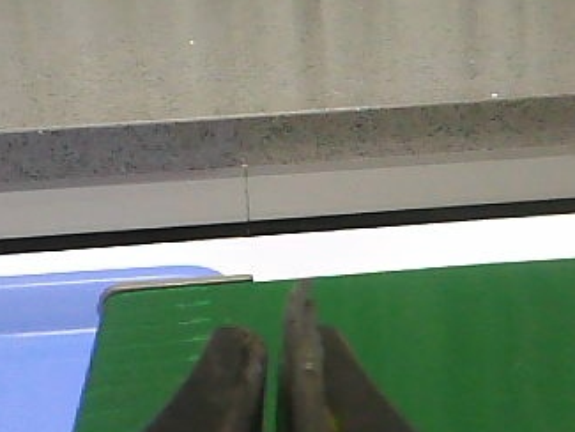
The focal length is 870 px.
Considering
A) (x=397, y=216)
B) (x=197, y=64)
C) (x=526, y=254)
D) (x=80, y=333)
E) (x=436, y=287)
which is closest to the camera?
(x=436, y=287)

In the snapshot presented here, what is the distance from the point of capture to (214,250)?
62.3 centimetres

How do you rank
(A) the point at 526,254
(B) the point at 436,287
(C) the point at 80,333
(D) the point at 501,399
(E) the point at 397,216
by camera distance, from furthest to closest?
(E) the point at 397,216 → (A) the point at 526,254 → (C) the point at 80,333 → (B) the point at 436,287 → (D) the point at 501,399

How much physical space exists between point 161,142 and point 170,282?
0.571 ft

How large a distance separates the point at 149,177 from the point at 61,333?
13.5cm

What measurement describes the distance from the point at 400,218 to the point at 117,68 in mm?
265

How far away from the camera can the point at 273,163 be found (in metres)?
0.612

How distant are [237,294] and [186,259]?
0.182m

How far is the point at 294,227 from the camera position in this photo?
64.1cm

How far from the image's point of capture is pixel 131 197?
24.50 inches

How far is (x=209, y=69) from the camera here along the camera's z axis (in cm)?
69.0

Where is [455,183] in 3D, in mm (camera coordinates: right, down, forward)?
(121, -24, 626)

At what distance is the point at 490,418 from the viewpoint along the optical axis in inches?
13.77

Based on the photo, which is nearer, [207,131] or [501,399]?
[501,399]

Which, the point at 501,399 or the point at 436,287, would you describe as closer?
the point at 501,399

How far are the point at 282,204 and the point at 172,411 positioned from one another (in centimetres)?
53.9

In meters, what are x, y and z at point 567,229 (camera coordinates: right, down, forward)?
(0.198, 0.009, 0.619)

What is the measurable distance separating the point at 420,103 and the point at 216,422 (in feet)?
1.720

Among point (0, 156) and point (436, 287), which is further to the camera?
point (0, 156)

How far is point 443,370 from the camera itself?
1.240 ft

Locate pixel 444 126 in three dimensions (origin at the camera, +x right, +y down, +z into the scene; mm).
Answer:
(109, -62, 601)

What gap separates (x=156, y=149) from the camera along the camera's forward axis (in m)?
0.603

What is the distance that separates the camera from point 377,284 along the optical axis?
441mm
